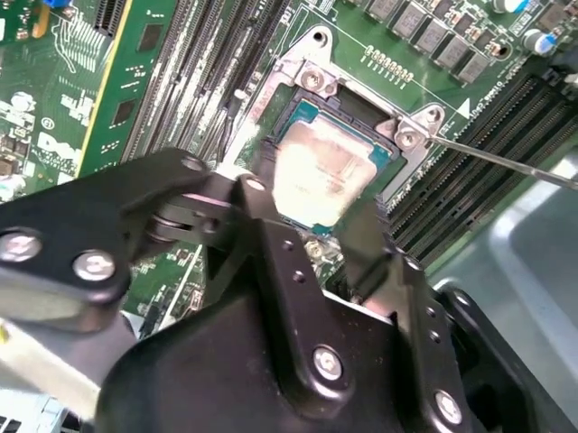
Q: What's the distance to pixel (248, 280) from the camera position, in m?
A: Its depth is about 0.086 metres.
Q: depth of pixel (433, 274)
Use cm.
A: Maybe 19.4 centimetres.
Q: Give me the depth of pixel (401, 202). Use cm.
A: I'd say 17.0 centimetres.
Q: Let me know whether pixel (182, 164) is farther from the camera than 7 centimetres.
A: yes
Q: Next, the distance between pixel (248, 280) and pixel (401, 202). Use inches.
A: Looks like 4.2 inches.
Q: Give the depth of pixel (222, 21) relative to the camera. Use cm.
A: Approximately 12.7 centimetres.
